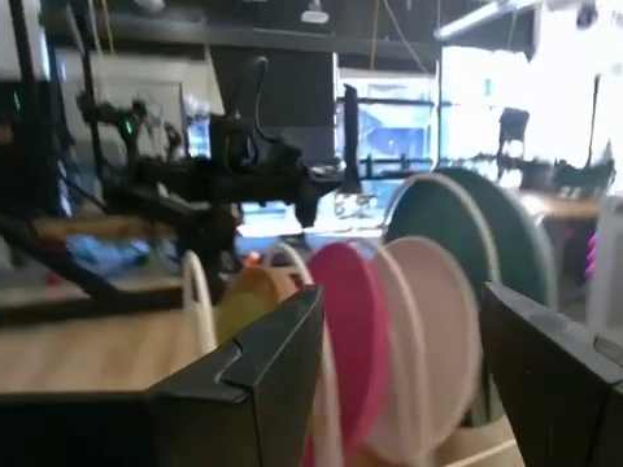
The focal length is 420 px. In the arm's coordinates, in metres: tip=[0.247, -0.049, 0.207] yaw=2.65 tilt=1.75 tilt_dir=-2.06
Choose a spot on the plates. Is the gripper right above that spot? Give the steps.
Plates: at (404, 376)
Going straight down, the gripper lands: below the picture
Gap right in the picture ≈ 0.014 m
Gap up in the picture ≈ 0.197 m
Picture right, in the arm's axes = (cos(yaw), sin(yaw)) = (cos(2.65), sin(2.65)) = (-0.882, 0.472)
Picture up, in the arm's axes = (-sin(yaw), cos(yaw)) = (-0.472, -0.882)
Move = gap right × picture right + gap up × picture up = 0.014 × (-0.882, 0.472) + 0.197 × (-0.472, -0.882) = (-0.105, -0.167) m
Goal = tip + move = (0.247, -0.049) + (-0.105, -0.167) = (0.142, -0.216) m
Length of the move = √((-0.105)² + (-0.167)²) = 0.197 m
Lined up (within 0.02 m)? 0.197 ≥ 0.02, so no
